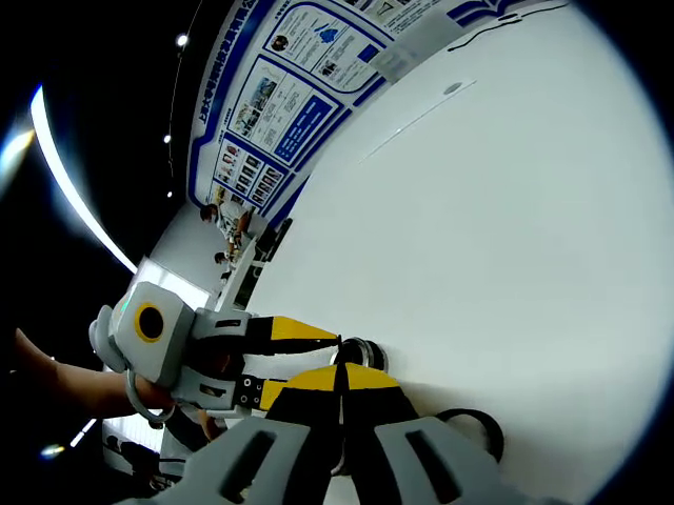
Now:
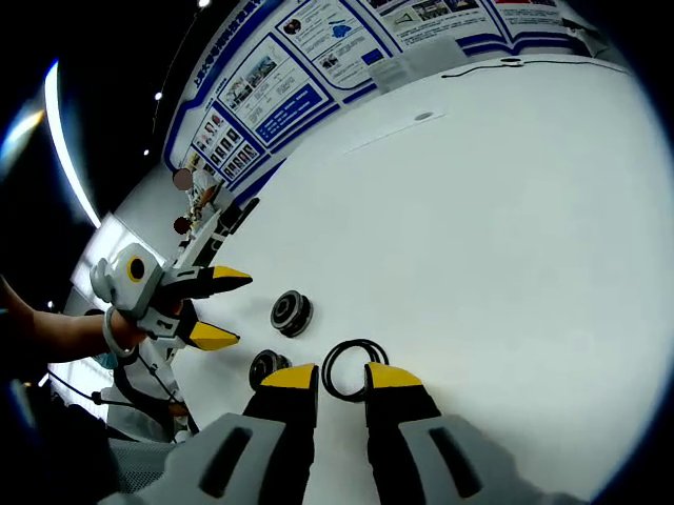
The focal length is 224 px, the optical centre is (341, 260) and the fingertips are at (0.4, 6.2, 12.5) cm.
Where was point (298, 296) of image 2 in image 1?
[361, 345]
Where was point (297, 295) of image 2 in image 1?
[359, 343]
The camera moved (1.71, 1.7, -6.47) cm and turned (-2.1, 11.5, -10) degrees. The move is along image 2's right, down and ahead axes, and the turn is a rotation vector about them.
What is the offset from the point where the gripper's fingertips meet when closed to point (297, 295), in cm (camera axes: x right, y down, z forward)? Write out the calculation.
Same point in image 1: (359, 343)
Lens distortion: too large to triangulate
Depth by eye ≈ 20.4 cm
Right of the camera = (x - centre x) · depth / focal length = (297 - 341) · 20.4 / 224 = -4.0 cm
Down from the camera = (y - centre y) · depth / focal length = (295 - 260) · 20.4 / 224 = 3.2 cm
Offset = (right, down, depth) - fingertips = (-4.0, 3.2, 20.4) - (0.4, 6.2, 12.5) = (-4.4, -3.0, 7.9) cm
Between the fingers? no
